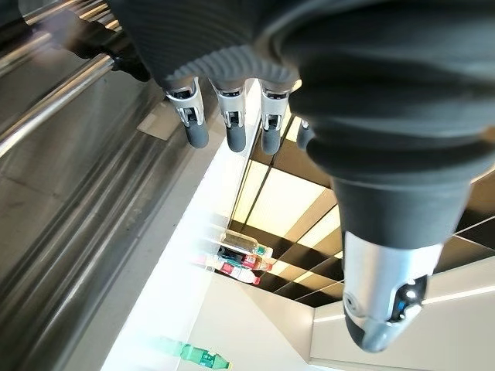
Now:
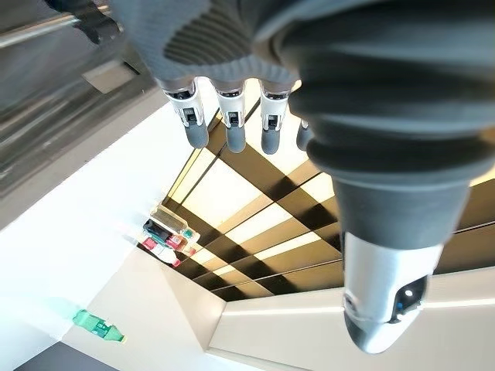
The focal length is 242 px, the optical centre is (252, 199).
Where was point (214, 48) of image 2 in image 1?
on the gripper
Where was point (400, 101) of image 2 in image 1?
on the gripper
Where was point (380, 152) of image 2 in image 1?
on the gripper
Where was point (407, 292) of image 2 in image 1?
on the gripper
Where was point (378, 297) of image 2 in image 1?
on the gripper
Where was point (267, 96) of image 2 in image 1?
on the gripper
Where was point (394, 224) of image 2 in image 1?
on the gripper
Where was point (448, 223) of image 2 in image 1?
on the gripper
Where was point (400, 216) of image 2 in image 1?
on the gripper
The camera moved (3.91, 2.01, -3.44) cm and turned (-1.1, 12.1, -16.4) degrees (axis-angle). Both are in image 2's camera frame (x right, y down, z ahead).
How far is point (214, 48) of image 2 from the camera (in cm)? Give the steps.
In image 1: it moves with the camera, so can't triangulate
Estimated depth ≈ 7.8 cm
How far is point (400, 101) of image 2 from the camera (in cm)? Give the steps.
In image 1: it moves with the camera, so can't triangulate
Estimated depth ≈ 5.2 cm
